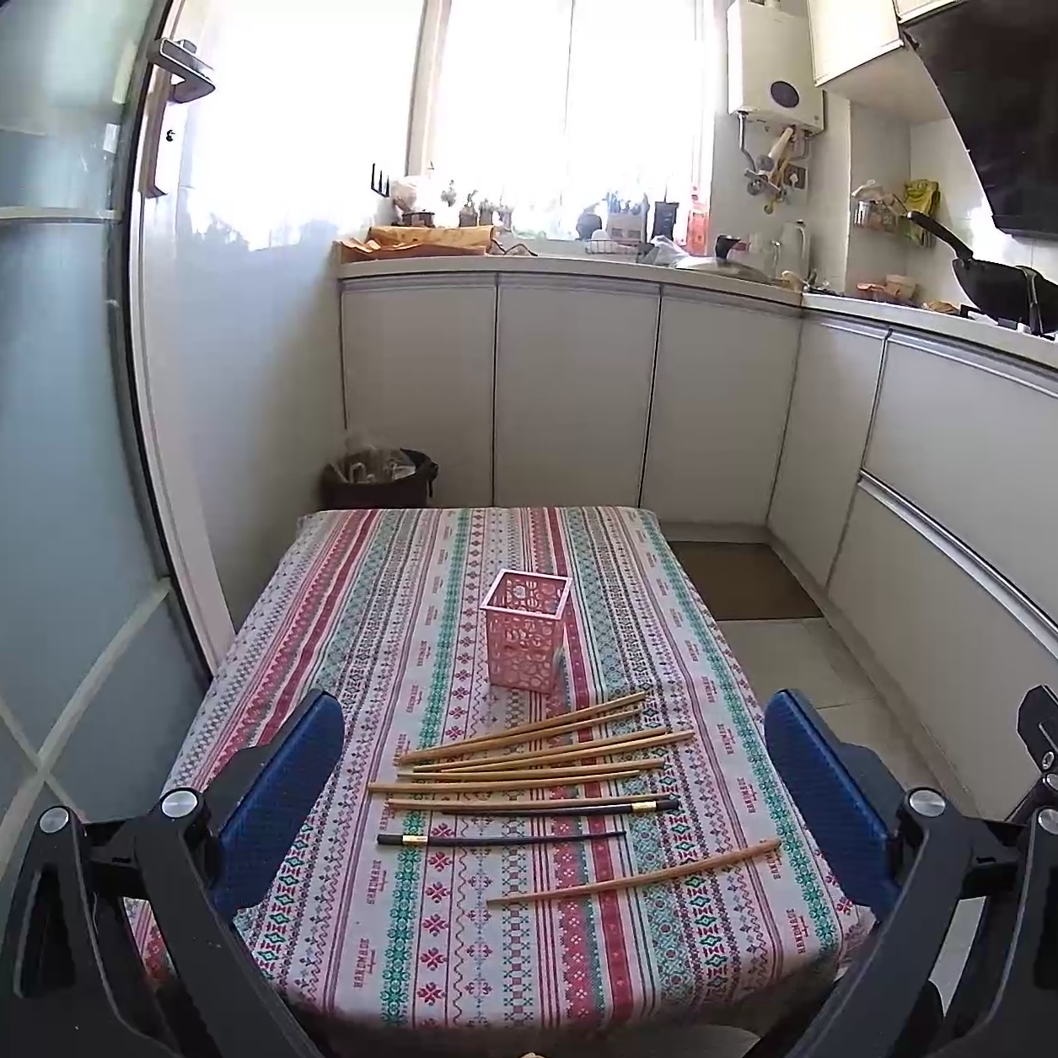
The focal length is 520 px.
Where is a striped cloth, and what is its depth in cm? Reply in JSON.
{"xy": [362, 934], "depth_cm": 27.7}
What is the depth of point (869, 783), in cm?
7.3
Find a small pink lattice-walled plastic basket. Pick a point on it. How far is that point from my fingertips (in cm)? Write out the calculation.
Where the fingertips would meet: at (556, 687), depth: about 13.1 cm
Small pink lattice-walled plastic basket: at (536, 652), depth: about 50.9 cm
Ahead = object depth - fingertip depth = 50.9 - 13.1 = 37.8 cm
Right of the fingertips: about -2.0 cm
Down from the fingertips: about 6.6 cm
Distance = sqrt(ahead^2 + right^2 + down^2) = sqrt(37.8^2 + (-2.0)^2 + 6.6^2) = 38.4 cm
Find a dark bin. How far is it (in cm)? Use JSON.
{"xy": [410, 492], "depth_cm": 113.9}
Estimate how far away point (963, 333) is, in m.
0.615
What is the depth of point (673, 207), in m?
1.505
